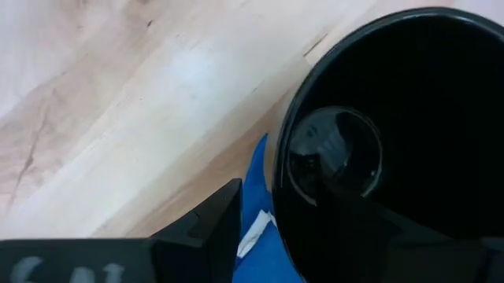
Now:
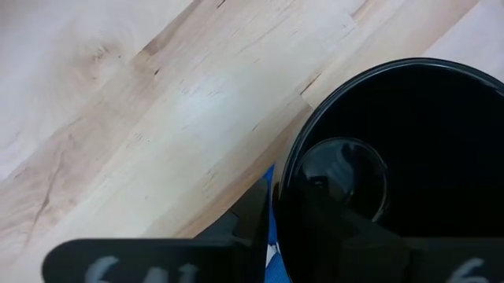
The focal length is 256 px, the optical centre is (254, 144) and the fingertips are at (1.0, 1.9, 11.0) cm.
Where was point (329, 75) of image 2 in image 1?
[337, 35]
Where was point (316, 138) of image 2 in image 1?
[310, 106]
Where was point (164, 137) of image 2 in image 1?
[158, 97]
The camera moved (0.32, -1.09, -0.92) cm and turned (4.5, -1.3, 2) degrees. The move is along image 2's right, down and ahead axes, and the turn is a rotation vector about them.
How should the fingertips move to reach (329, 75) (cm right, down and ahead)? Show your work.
Match in image 1: (337, 35)
Lens distortion: small
Corrected for the turn = (337, 35) rotated by (-4.5, 1.3, -2) degrees = (337, 55)
Disparity in y = 55 − 75 = -20 px
Pixels from centre = 55 − 144 = -89 px
Depth = (focal length × move down − pixels from centre × move ahead) ÷ disparity = (256 × (-1.09) − (-89) × (-0.92)) ÷ (-20) = (-279.04 − 81.88) ÷ (-20) = -360.92 ÷ (-20) = 18.0 cm
Right of the camera = (x − centre x) × depth ÷ focal length = (329 − 254) × 18.0 ÷ 256 = 5.3 cm
Down from the camera = (y − centre y) × depth ÷ focal length = (75 − 144) × 18.0 ÷ 256 = -4.9 cm
Offset = (right, down, depth) − fingertips = (5.3, -4.9, 18.0) − (1.0, 1.9, 11.0) = (4.3, -6.8, 7.0) cm
Would the fingertips close on that exact spot? no
